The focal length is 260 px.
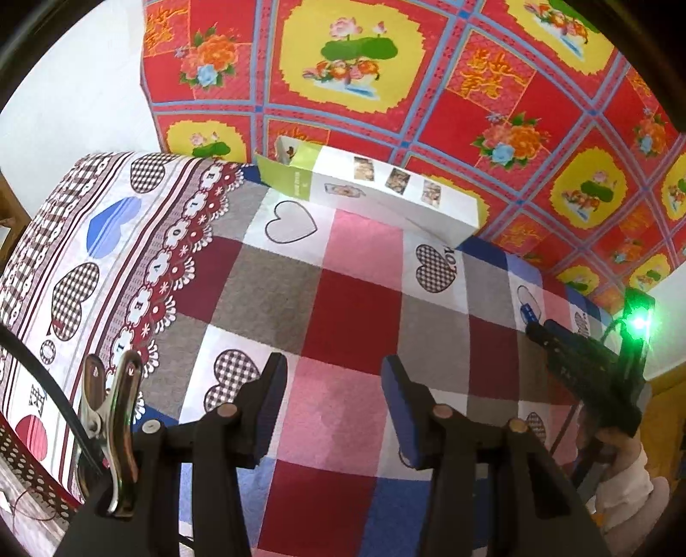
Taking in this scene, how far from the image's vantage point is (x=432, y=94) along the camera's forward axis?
16.0 cm

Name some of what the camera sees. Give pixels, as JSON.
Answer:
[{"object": "heart-patterned pillow", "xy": [86, 266]}, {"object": "metal spring clamp", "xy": [114, 429]}]

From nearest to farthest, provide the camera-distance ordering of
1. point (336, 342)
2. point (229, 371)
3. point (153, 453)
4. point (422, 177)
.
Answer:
point (153, 453)
point (229, 371)
point (336, 342)
point (422, 177)

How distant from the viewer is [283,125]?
21.9 cm

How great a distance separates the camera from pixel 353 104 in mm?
188

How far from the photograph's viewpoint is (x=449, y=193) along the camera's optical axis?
0.22 meters

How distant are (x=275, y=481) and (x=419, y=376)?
13.6 cm

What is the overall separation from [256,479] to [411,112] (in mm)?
312

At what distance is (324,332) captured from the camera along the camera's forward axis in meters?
0.20

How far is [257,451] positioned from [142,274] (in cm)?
19.9

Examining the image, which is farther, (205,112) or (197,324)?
(205,112)

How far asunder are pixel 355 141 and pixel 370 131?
20mm

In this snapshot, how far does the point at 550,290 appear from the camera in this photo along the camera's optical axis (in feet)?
0.91

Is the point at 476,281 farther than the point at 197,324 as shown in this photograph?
Yes

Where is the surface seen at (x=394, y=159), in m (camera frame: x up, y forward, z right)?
(0.133, 0.233, 0.063)

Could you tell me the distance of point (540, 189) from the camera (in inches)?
7.90

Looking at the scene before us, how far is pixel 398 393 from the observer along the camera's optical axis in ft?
0.30

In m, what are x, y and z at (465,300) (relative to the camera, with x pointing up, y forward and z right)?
(-0.007, 0.238, 0.133)
